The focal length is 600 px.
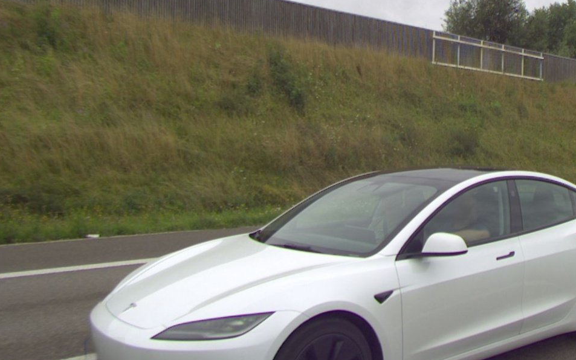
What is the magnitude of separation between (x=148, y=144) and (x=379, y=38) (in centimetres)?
1696

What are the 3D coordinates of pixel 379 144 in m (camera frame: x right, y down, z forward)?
(3.45, -1.27, 22.12)

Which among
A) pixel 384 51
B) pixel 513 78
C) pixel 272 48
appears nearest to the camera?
pixel 272 48

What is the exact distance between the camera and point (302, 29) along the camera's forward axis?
28.6 metres

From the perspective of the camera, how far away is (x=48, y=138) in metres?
16.6

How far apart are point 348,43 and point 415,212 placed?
25.4 m

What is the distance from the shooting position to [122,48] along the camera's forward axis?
21.6m

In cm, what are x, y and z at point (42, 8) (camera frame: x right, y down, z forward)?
(-759, -524, 2035)

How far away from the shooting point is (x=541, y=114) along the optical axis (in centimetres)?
3099

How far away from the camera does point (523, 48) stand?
36900 millimetres

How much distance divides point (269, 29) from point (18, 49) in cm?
1125

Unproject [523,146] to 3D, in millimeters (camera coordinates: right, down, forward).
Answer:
(11238, -1528, 27219)

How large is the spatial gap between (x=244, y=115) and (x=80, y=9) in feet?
21.8

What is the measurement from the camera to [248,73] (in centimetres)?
2356

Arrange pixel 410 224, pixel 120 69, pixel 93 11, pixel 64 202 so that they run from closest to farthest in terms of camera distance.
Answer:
pixel 410 224
pixel 64 202
pixel 120 69
pixel 93 11

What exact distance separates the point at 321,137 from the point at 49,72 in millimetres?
8567

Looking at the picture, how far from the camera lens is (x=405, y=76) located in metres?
28.9

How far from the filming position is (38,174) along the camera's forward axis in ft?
51.3

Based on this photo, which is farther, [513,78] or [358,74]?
[513,78]

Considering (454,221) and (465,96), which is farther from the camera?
(465,96)

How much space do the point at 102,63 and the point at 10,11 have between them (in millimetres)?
3174

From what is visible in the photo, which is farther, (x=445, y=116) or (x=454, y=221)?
(x=445, y=116)

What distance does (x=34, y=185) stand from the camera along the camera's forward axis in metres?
15.2
